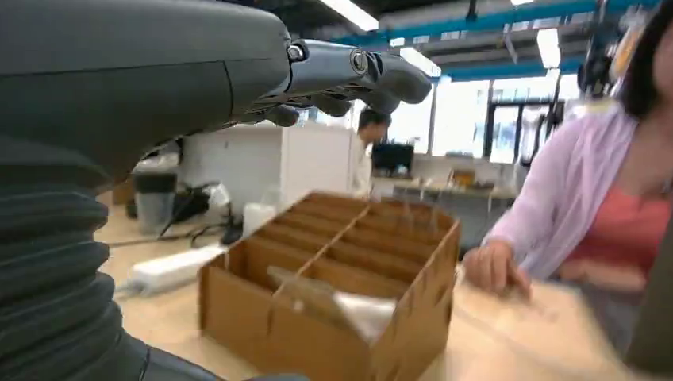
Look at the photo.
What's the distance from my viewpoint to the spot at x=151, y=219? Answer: 27.7 inches.
